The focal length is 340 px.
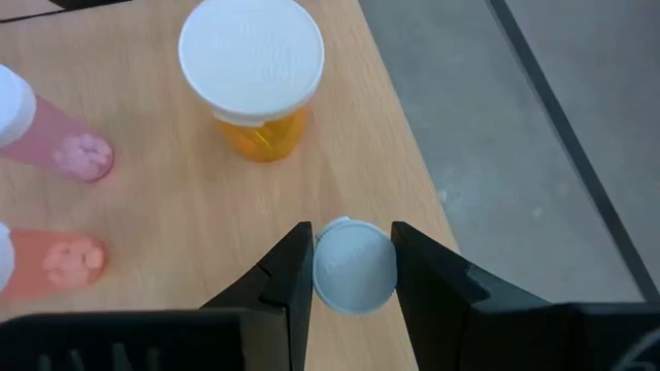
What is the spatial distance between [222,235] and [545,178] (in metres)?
1.435

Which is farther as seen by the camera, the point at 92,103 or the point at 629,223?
the point at 629,223

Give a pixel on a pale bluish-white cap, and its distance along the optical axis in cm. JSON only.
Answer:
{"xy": [354, 265], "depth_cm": 9.6}

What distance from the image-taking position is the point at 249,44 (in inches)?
4.08

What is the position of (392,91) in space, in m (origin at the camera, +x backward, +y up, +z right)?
(-0.182, 0.050, 0.035)

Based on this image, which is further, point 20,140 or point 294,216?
point 294,216

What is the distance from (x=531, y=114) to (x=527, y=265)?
0.598m

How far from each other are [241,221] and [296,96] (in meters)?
0.077

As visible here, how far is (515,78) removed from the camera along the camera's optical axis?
136.6cm

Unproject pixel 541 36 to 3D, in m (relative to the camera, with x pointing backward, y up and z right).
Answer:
(-1.435, 0.633, 0.930)

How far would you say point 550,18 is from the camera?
146.5cm

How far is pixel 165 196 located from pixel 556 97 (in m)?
1.631

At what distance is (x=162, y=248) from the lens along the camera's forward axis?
15.0cm

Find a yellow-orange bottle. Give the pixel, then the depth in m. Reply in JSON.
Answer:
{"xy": [254, 89], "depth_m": 0.101}

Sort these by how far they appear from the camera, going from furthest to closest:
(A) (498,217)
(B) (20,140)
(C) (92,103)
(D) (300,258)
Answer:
(A) (498,217) > (C) (92,103) > (B) (20,140) > (D) (300,258)

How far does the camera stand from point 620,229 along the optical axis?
127.1cm

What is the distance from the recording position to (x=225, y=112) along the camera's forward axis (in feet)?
0.335

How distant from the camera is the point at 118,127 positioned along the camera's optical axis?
0.159 m

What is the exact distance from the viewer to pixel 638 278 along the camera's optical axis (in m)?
1.233
